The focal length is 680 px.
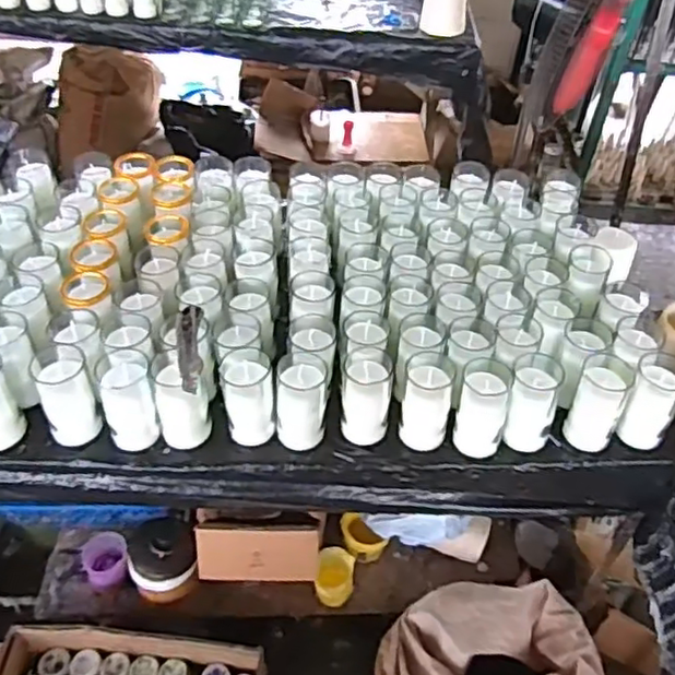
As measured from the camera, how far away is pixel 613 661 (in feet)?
4.549

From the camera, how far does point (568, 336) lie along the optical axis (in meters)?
0.939

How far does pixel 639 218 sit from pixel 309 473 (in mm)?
1982

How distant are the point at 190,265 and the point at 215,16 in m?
1.174

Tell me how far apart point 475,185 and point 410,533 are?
0.639m

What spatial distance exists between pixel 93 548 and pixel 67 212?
1.943ft

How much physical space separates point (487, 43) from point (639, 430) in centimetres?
217.1

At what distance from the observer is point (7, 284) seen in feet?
3.193

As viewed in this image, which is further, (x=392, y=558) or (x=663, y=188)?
(x=663, y=188)

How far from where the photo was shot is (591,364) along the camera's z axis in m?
0.923

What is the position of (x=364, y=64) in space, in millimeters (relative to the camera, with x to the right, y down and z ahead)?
(79, -780, 1876)

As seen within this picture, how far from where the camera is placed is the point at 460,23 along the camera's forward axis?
6.060ft

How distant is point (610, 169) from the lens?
2370 millimetres

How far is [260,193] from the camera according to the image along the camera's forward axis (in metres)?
1.118

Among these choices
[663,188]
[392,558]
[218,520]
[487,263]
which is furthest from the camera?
[663,188]

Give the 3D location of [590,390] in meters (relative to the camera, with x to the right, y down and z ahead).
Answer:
(0.334, 0.067, 0.891)

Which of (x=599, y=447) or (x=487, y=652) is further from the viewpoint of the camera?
(x=487, y=652)

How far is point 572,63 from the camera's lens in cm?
130.5

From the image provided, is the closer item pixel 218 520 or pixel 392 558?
pixel 218 520

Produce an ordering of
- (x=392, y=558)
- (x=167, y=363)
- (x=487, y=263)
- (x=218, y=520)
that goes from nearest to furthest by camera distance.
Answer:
1. (x=167, y=363)
2. (x=487, y=263)
3. (x=218, y=520)
4. (x=392, y=558)

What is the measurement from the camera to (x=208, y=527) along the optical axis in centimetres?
115.0

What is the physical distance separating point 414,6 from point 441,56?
0.941ft

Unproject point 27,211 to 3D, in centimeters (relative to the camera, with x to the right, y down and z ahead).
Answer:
(-48.7, -20.2, 107.9)
